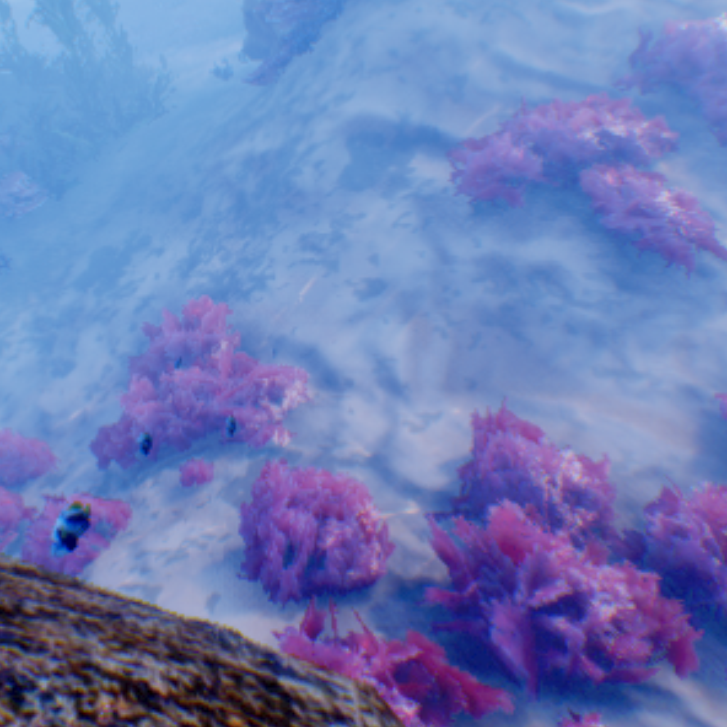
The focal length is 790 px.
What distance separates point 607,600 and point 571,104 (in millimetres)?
6608

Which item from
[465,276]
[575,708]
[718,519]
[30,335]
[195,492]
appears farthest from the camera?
[30,335]

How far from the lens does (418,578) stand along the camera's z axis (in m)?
6.32

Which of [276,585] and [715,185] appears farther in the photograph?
[715,185]

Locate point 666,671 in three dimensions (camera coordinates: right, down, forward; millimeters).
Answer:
(1807, 1846, 5832)

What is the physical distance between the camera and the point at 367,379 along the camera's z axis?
9.06m

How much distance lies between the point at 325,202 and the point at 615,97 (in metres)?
4.12

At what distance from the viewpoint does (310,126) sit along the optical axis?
12050mm

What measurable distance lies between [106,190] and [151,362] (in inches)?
265

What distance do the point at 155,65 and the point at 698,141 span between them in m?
16.6

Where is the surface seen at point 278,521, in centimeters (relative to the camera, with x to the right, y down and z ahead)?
(-68, 112, 608)

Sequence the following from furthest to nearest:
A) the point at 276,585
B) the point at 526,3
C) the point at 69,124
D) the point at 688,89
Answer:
the point at 69,124
the point at 526,3
the point at 688,89
the point at 276,585

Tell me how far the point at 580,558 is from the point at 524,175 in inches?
202

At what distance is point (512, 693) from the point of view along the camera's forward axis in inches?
215

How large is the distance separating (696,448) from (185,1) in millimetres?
21169

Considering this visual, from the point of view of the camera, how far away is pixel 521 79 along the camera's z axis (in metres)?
11.3

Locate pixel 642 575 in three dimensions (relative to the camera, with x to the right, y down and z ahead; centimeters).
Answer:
(177, 133, 605)

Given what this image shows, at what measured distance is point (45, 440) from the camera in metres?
10.1

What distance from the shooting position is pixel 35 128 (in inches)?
650

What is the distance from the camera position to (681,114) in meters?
10.7

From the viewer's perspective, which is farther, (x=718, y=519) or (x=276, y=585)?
(x=718, y=519)

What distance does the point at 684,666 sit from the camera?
588 cm

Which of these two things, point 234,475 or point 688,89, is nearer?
point 234,475
